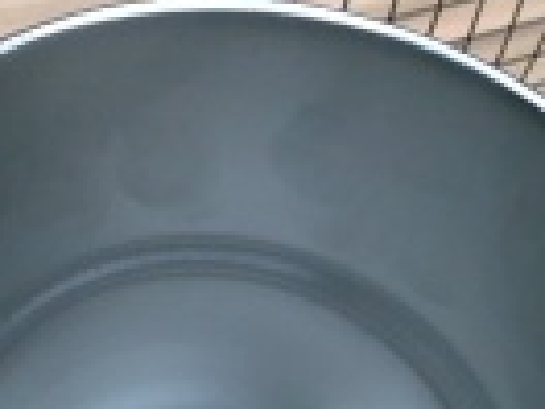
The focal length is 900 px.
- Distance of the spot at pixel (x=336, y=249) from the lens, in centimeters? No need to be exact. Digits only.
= 11
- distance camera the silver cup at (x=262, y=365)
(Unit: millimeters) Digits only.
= 128
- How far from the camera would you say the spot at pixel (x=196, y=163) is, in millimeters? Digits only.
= 104
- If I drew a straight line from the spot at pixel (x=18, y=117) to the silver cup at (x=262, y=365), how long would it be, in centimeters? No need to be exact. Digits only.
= 6
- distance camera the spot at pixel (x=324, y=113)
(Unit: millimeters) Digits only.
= 99
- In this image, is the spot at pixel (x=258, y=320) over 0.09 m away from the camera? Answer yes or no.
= yes
